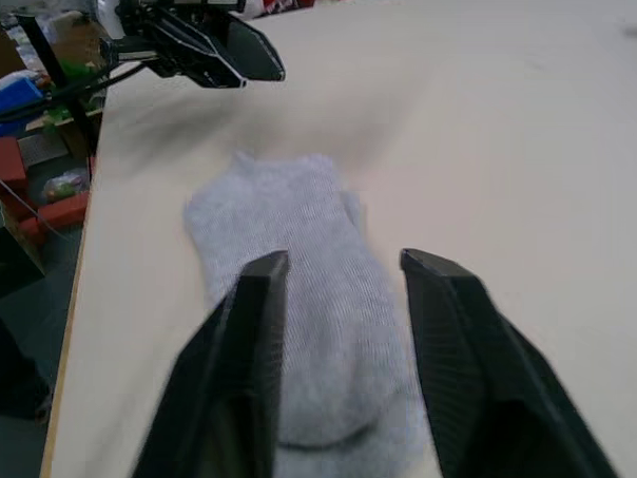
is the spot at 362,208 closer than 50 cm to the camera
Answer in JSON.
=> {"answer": true}
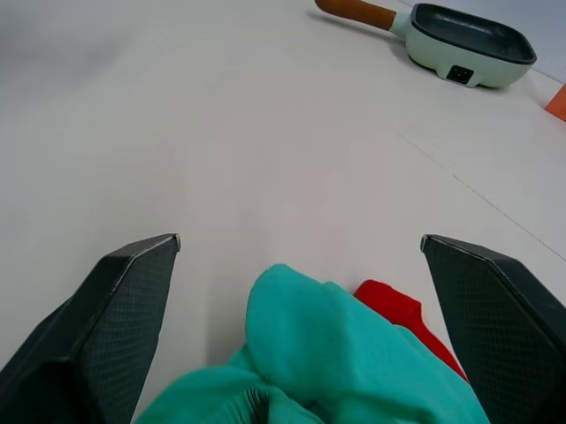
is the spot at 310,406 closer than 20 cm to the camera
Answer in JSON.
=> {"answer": true}
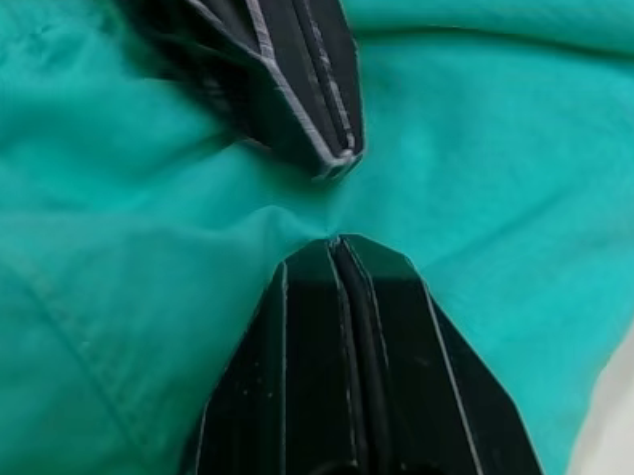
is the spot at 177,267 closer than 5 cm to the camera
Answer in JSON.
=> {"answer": false}
